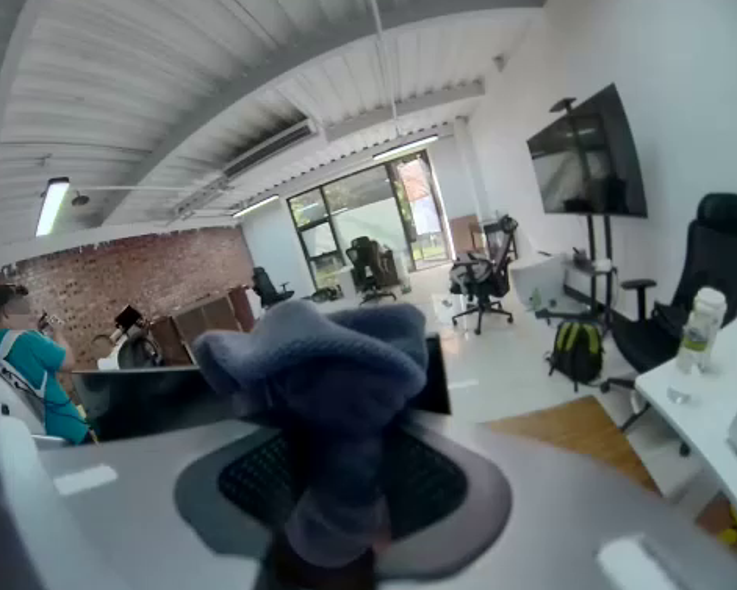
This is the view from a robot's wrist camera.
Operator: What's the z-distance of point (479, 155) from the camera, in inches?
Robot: around 142.4 in
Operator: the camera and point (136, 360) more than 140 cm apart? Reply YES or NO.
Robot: NO
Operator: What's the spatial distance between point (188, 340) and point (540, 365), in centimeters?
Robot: around 334.7 cm
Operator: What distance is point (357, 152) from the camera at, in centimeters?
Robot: around 429.5 cm
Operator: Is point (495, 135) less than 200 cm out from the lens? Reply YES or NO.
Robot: NO
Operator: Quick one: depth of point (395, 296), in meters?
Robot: around 3.726 m
